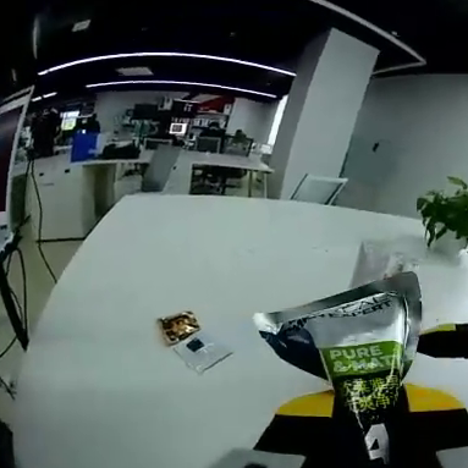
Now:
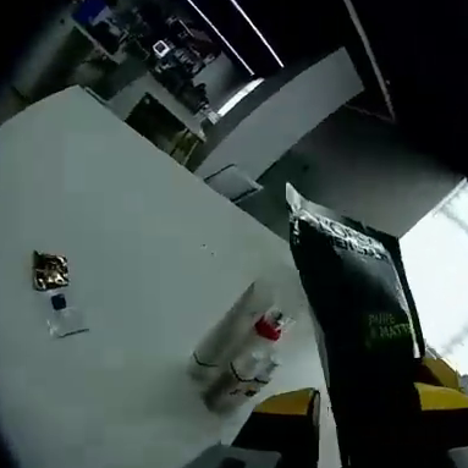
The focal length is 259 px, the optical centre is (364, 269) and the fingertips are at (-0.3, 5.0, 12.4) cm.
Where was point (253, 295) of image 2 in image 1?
[368, 258]
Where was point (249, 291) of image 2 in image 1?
[362, 255]
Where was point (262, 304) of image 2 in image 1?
[379, 264]
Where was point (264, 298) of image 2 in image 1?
[380, 257]
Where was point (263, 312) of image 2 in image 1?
[384, 270]
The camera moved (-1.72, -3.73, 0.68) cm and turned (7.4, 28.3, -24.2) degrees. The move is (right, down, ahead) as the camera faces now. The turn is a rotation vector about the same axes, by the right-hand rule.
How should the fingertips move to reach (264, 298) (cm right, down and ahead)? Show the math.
Match in image 1: (380, 257)
Lens distortion: too large to triangulate
Depth ≈ 29.7 cm
Right of the camera ≈ -12.1 cm
Down from the camera ≈ 3.6 cm
From the fingertips = (right, down, depth) − fingertips = (-12.1, 3.6, 29.7) − (-0.3, 5.0, 12.4) = (-11.8, -1.4, 17.3) cm
Is that point where the fingertips would close? no
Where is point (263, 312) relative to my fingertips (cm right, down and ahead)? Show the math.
Match in image 1: (384, 270)
Lens distortion: too large to triangulate
Depth ≈ 31.1 cm
Right of the camera ≈ -12.9 cm
Down from the camera ≈ 5.5 cm
From the fingertips = (right, down, depth) − fingertips = (-12.9, 5.5, 31.1) − (-0.3, 5.0, 12.4) = (-12.6, 0.5, 18.7) cm
Is that point where the fingertips would close? no
